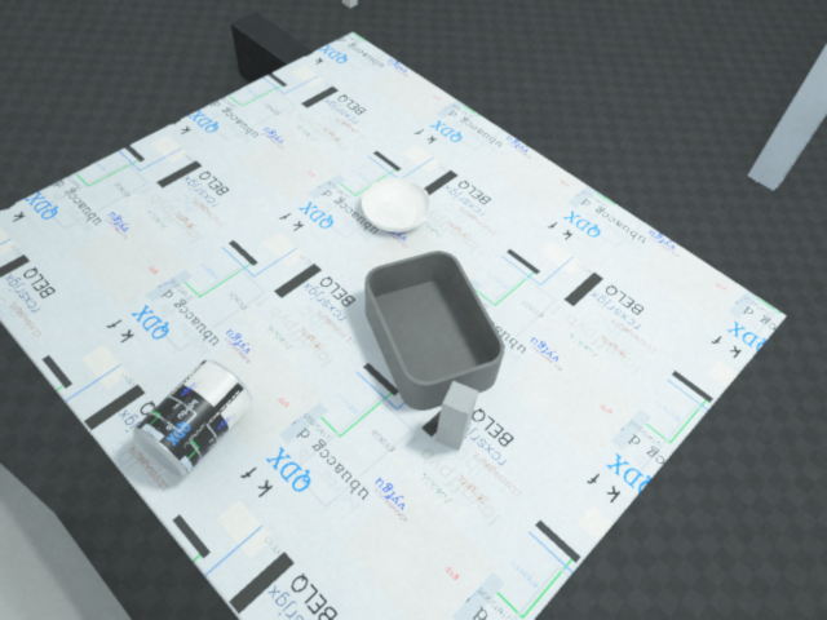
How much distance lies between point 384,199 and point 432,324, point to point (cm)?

23.0 cm

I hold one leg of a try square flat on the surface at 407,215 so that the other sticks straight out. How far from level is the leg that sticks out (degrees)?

89 degrees

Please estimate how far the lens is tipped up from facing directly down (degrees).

36 degrees

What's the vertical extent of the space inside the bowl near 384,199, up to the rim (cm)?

2.2 cm

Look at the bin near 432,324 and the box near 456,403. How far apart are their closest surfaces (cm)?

1.8 cm

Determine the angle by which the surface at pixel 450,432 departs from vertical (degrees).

0 degrees

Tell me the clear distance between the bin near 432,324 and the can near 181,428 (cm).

16.5 cm

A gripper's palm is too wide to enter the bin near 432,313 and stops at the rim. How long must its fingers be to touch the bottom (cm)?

5.7 cm

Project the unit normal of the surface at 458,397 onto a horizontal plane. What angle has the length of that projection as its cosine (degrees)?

90 degrees

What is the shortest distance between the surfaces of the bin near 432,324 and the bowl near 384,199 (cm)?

7.9 cm

